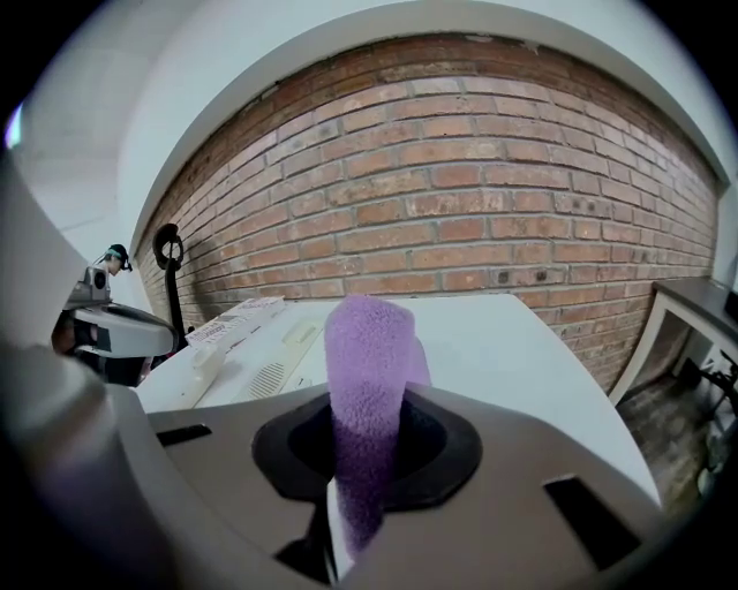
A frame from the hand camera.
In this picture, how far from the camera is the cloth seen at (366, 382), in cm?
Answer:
I'd estimate 6.4 centimetres.
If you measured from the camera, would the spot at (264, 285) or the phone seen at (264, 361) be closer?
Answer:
The nearer one is the phone seen at (264, 361).
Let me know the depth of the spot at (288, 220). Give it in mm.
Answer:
446 millimetres, roughly.
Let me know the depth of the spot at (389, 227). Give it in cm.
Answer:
Its depth is about 39.0 centimetres.
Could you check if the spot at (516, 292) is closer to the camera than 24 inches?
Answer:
yep
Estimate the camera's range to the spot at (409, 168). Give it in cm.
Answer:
I'd estimate 33.1 centimetres.
